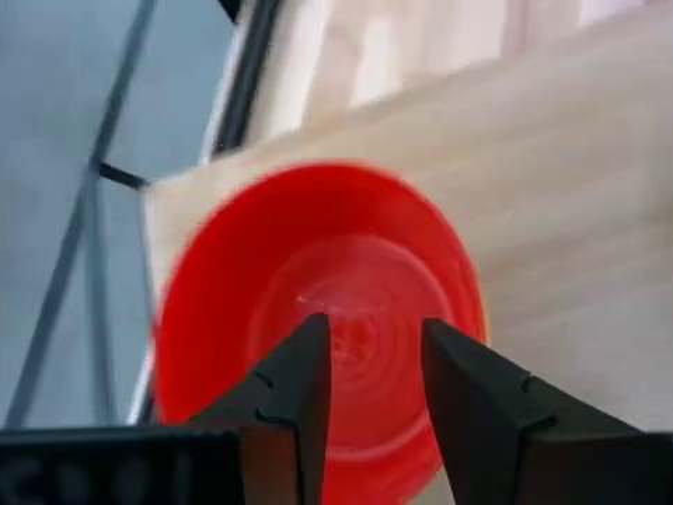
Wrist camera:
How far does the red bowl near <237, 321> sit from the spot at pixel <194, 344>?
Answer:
That's roughly 2.1 cm.
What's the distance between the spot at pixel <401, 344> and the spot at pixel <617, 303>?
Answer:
I get 9.5 cm.
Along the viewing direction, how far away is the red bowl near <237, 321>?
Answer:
It's 18.9 cm away.
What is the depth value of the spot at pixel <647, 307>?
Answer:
Close to 18.6 cm.
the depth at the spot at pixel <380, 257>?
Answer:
Depth: 18.5 cm.
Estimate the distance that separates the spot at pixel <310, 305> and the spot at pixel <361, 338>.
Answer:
About 2.6 cm, straight-line.
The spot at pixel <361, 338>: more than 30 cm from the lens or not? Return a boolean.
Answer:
False
